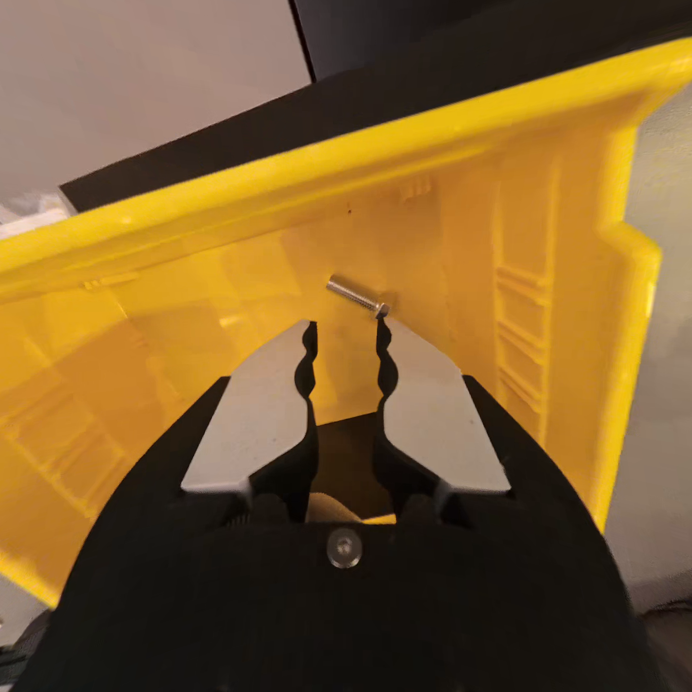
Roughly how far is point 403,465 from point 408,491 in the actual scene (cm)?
0.7 cm
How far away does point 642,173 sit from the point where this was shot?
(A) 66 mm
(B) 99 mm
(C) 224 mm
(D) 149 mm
(D)
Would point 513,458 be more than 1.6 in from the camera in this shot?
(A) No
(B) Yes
(B)
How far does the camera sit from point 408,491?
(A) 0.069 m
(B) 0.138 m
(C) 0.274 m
(A)
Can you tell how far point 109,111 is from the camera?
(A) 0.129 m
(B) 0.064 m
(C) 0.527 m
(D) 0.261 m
(A)
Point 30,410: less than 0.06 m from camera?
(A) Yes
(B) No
(B)
